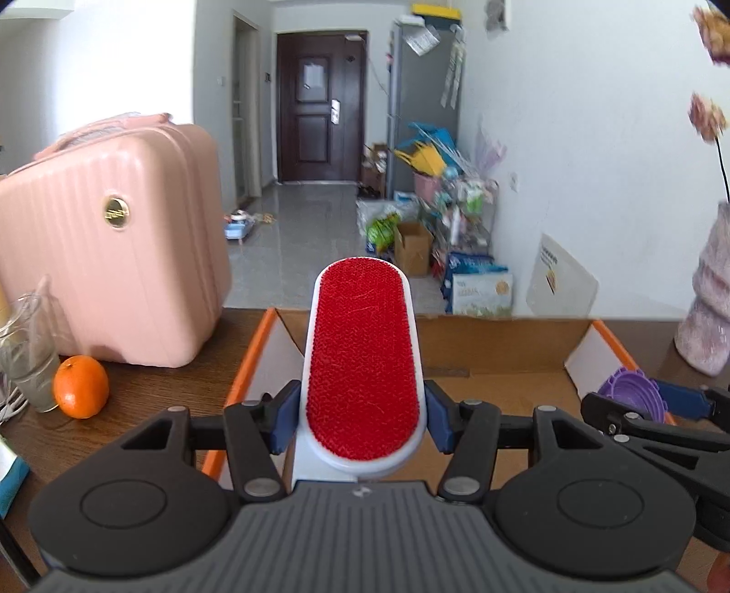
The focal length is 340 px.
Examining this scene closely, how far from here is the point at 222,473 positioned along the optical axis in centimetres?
16.3

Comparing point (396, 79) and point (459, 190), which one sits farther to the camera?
point (396, 79)

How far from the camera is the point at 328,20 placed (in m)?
3.094

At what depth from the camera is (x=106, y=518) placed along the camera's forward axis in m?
0.039

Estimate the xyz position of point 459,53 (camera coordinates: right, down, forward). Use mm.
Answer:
(747, -1952, 2050)

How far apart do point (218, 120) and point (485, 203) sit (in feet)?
7.403

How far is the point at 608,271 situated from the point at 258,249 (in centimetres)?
229.0

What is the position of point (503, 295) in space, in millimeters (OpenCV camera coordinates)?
(654, -42, 1506)

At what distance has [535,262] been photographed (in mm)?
1289

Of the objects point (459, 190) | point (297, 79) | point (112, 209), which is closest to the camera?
point (112, 209)

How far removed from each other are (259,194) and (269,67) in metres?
1.681

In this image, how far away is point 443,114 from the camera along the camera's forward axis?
2.372m

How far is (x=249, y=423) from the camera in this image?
0.087m

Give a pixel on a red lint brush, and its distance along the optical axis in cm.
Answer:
[363,365], 14.3 cm

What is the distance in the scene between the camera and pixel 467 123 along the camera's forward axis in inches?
84.52

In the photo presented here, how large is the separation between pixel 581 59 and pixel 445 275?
1.336 metres

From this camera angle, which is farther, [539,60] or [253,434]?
[539,60]

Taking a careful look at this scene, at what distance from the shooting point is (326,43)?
329.8 cm
